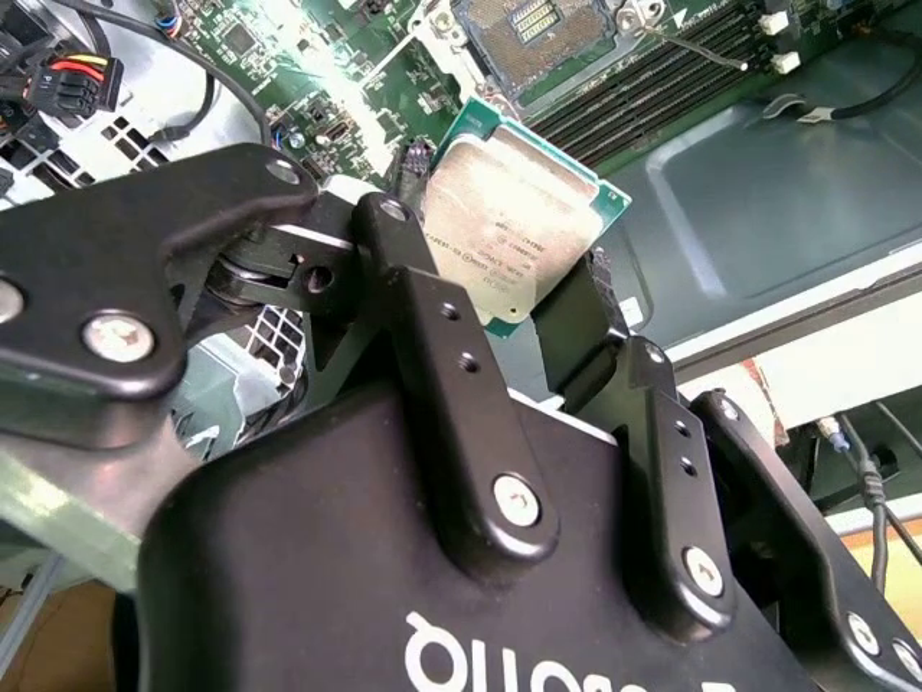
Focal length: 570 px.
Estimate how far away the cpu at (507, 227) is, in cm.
14.9
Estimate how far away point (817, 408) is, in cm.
48.3
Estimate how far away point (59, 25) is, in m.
0.249
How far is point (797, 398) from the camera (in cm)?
47.4
